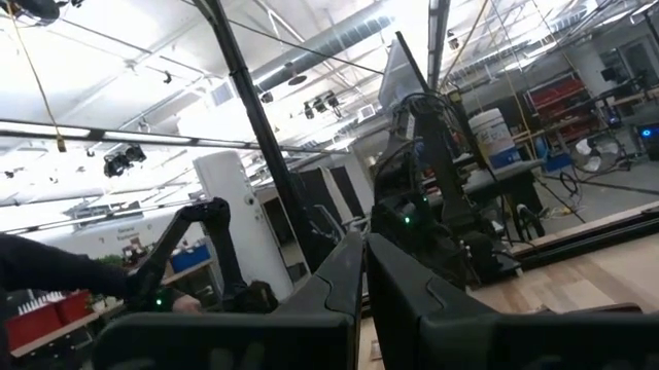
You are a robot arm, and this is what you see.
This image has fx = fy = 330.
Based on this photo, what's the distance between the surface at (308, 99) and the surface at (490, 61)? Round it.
2.7 m
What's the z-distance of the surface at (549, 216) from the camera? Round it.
3.5 m
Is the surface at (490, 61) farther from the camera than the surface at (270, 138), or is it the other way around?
the surface at (490, 61)
